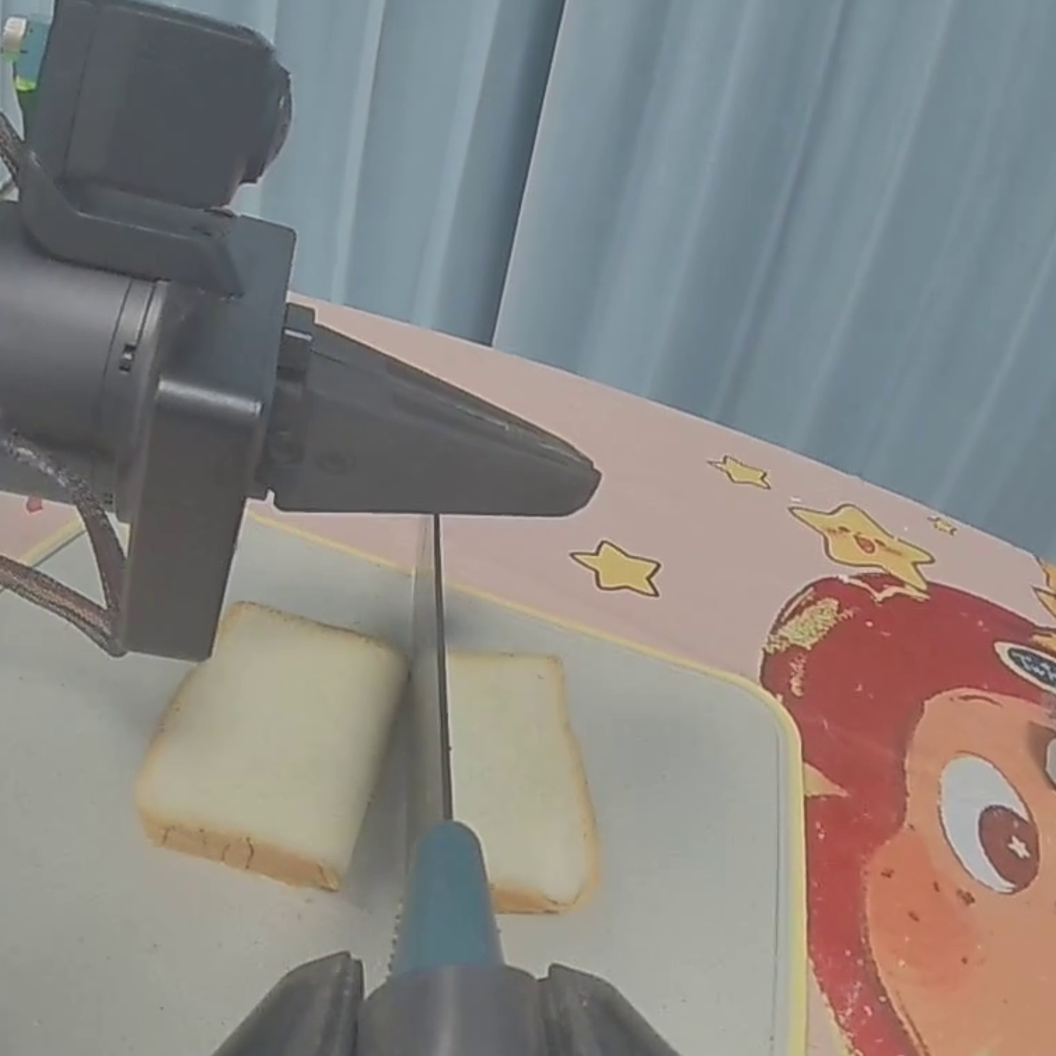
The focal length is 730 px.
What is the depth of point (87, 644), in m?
0.199
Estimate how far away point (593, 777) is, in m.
0.192
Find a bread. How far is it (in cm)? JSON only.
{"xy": [265, 761], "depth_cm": 16.5}
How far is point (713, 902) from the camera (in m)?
0.165
